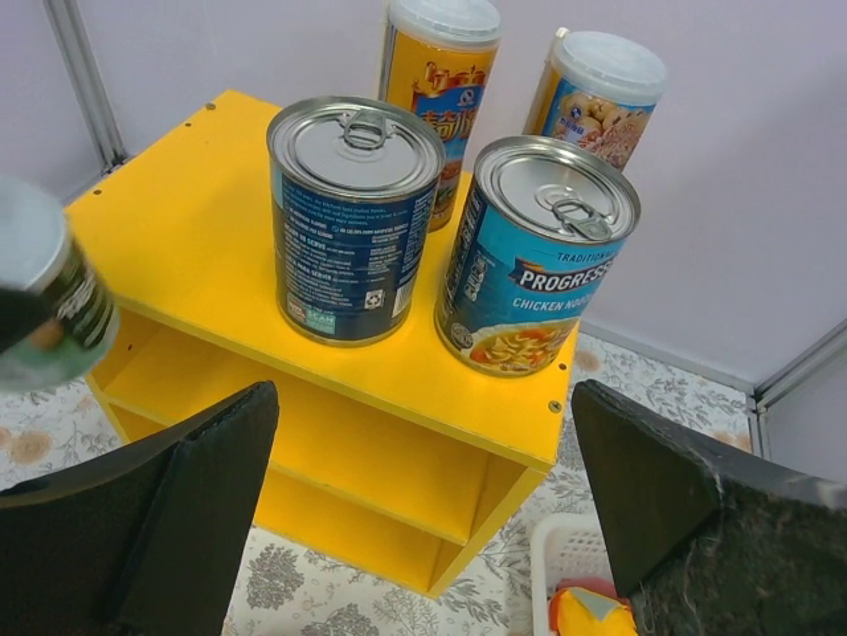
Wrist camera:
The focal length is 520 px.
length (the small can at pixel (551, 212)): 13.5 cm.
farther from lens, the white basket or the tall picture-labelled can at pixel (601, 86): The white basket.
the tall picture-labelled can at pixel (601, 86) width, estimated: 6.3 cm.
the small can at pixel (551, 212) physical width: 7.7 cm.
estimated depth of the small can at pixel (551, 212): 25.1 cm.
